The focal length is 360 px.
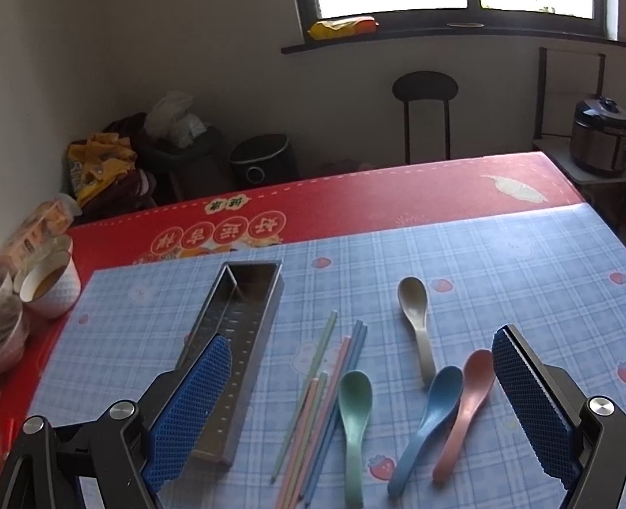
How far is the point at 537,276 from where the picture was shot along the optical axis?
0.418 metres

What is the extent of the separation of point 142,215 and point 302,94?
2.627 feet

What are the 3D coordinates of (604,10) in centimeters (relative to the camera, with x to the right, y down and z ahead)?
(131.0, -114.6, 92.9)

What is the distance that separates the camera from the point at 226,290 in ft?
1.692

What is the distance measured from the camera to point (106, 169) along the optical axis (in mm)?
979

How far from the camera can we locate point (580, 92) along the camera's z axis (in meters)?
1.127

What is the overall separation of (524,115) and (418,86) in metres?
0.524

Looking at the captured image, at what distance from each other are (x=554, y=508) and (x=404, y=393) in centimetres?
20.6

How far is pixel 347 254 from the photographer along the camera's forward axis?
0.540 meters

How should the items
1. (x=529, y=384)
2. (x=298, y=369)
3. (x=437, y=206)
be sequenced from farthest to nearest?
(x=437, y=206), (x=298, y=369), (x=529, y=384)

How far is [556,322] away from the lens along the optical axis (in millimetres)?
358

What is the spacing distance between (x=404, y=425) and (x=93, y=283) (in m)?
0.635

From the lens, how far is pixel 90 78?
1.110m

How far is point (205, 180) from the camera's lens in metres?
1.513

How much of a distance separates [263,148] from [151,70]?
618 mm

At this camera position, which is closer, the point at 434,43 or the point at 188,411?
the point at 188,411

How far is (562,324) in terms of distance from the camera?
353mm

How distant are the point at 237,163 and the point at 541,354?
115.3 centimetres

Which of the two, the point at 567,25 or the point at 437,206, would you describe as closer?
the point at 437,206

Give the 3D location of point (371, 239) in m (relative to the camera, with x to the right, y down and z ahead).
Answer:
(0.091, -0.024, 0.557)

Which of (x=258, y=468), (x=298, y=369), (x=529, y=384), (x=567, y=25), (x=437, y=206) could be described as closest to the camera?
(x=529, y=384)

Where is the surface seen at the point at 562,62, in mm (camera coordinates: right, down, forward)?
(1023, -815, 1064)
